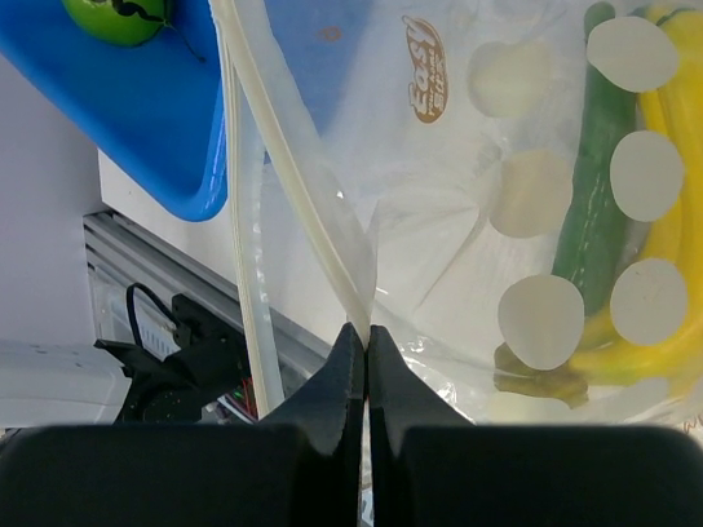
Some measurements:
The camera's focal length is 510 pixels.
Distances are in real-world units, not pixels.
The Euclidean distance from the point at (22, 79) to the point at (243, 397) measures 42.5 cm.
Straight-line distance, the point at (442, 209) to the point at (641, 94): 14.0 cm.
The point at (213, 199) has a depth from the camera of 29.4 cm.
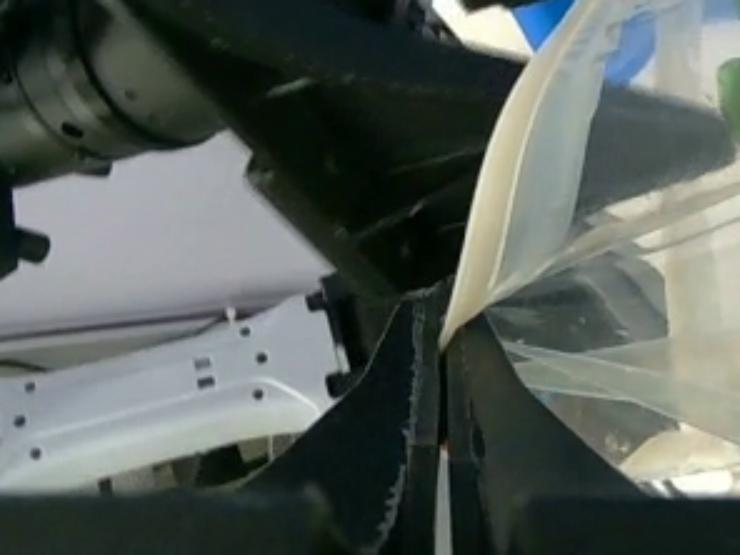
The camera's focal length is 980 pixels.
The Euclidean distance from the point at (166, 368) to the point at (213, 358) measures 2.4 cm.
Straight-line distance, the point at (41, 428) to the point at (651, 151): 40.1 cm.
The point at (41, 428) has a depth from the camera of 49.9 cm.
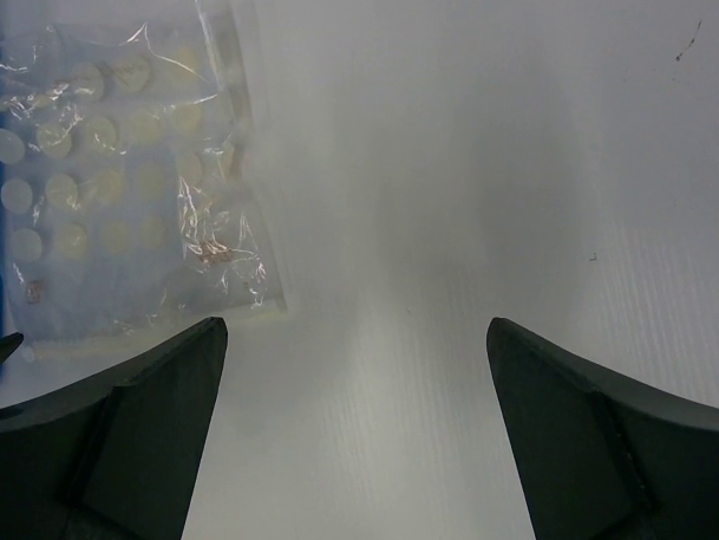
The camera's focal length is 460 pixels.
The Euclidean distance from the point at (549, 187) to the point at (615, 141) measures 4.4 cm.
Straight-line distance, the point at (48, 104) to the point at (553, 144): 41.0 cm.
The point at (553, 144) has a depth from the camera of 27.9 cm.
